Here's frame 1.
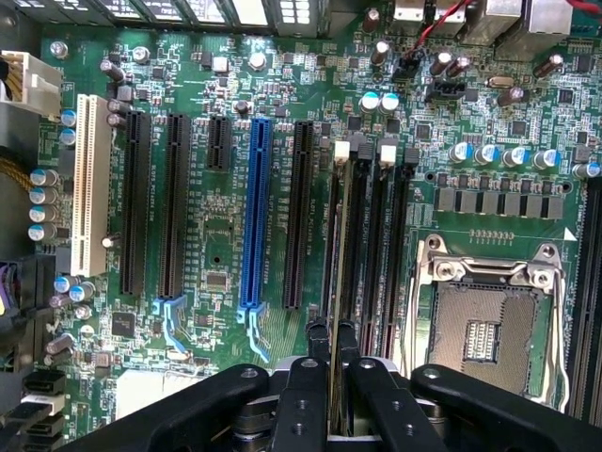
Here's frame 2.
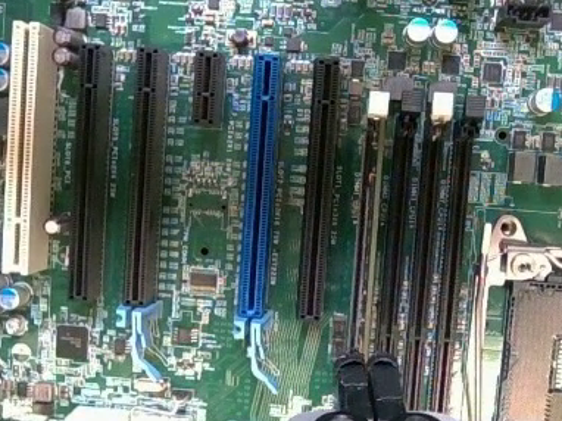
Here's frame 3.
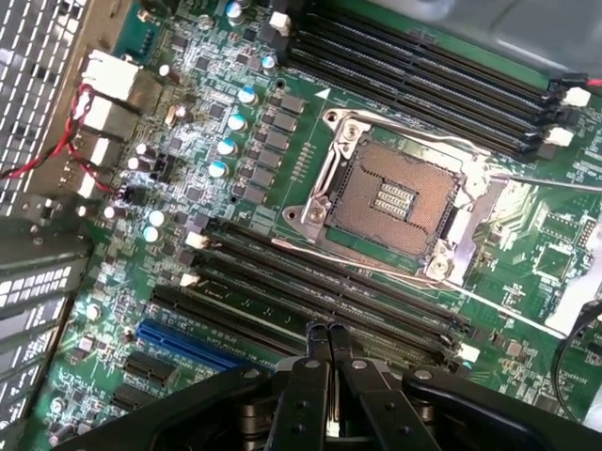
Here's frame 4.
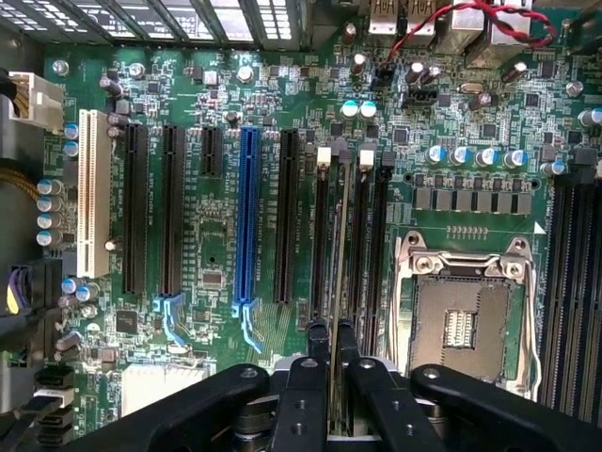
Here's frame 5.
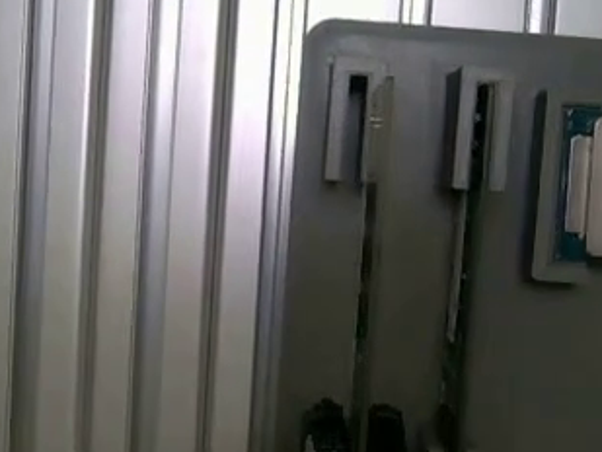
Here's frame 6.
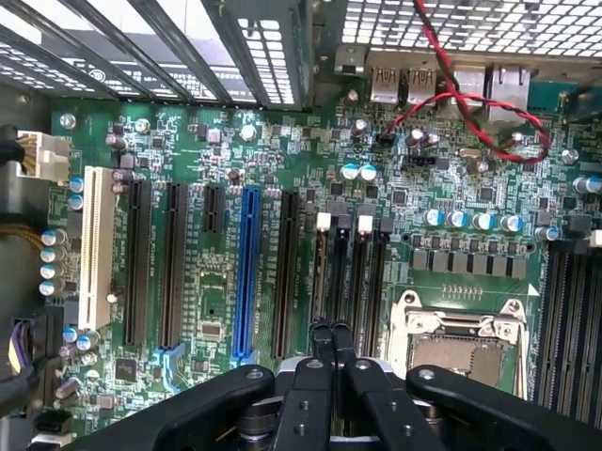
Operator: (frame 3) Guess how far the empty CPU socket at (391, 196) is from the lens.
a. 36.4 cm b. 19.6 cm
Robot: b
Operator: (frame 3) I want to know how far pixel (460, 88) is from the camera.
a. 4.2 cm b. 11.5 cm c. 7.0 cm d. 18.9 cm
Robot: d
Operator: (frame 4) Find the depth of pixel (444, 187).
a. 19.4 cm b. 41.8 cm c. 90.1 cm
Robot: a
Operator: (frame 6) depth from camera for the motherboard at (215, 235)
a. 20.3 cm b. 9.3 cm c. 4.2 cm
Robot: a
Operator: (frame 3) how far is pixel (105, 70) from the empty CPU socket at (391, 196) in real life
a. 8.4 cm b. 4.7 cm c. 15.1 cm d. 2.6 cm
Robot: c
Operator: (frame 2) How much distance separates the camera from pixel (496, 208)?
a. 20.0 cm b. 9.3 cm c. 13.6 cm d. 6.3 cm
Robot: a
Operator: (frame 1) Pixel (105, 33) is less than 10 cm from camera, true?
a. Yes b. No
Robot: b
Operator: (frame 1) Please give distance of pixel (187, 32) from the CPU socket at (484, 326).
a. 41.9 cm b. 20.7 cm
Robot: b
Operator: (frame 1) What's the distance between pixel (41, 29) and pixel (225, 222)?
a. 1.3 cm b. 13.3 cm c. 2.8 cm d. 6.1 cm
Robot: b
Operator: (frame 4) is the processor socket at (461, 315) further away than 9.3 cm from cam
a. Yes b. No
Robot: a
